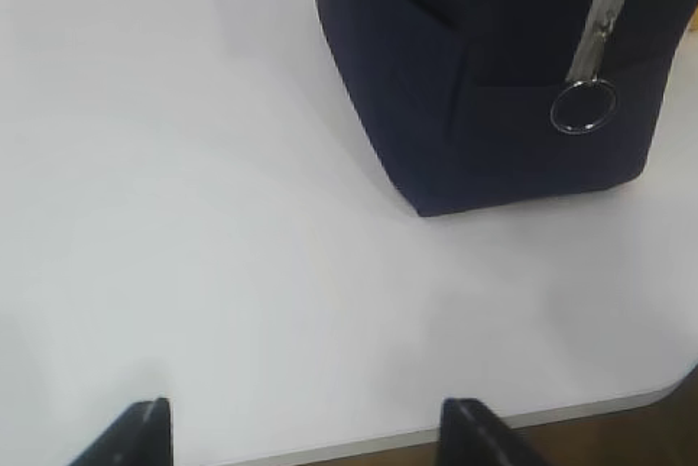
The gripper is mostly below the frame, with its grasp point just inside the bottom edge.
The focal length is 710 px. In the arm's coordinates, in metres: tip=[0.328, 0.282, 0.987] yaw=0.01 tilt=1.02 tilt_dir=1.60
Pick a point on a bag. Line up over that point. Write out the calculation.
Bag: at (505, 62)
Where the gripper would land: below the picture
Gap right in the picture: about 0.102 m
Gap up in the picture: about 0.258 m
Picture right, in the arm's axes = (cos(yaw), sin(yaw)) = (cos(0.01), sin(0.01)) = (1.000, 0.010)
Picture up, in the arm's axes = (-sin(yaw), cos(yaw)) = (-0.010, 1.000)
Move = gap right * picture right + gap up * picture up = 0.102 * (1.000, 0.010) + 0.258 * (-0.010, 1.000) = (0.099, 0.259) m
New position = tip + move = (0.328, 0.282) + (0.099, 0.259) = (0.427, 0.541) m
Length of the move = sqrt(0.099^2 + 0.259^2) = 0.277 m
Lined up before the move (within 0.02 m)? 0.277 >= 0.02, so no
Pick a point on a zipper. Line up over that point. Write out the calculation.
Zipper: at (596, 120)
Where the gripper would land: below the picture
Gap right in the picture: about 0.166 m
Gap up in the picture: about 0.268 m
Picture right, in the arm's axes = (cos(yaw), sin(yaw)) = (cos(0.01), sin(0.01)) = (1.000, 0.010)
Picture up, in the arm's axes = (-sin(yaw), cos(yaw)) = (-0.010, 1.000)
Move = gap right * picture right + gap up * picture up = 0.166 * (1.000, 0.010) + 0.268 * (-0.010, 1.000) = (0.163, 0.270) m
New position = tip + move = (0.328, 0.282) + (0.163, 0.270) = (0.491, 0.552) m
Length of the move = sqrt(0.163^2 + 0.270^2) = 0.315 m
Lined up before the move (within 0.02 m)? 0.315 >= 0.02, so no
